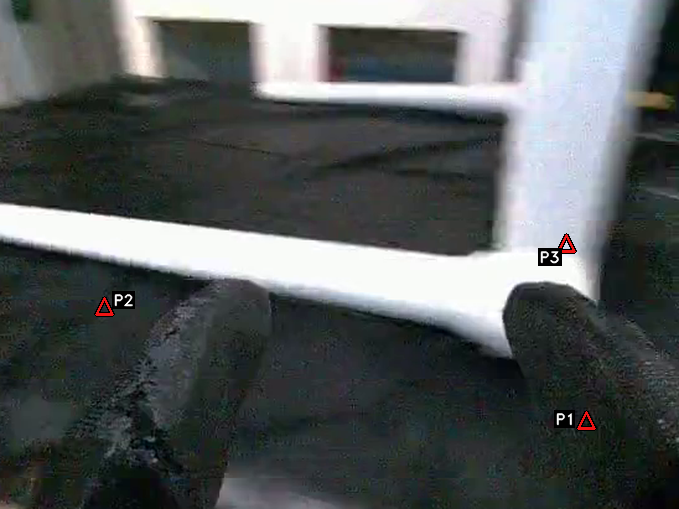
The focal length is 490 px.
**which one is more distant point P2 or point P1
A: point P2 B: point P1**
A: point P2

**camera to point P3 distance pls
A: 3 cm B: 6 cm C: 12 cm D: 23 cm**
D: 23 cm

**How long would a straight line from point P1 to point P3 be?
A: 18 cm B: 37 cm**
A: 18 cm

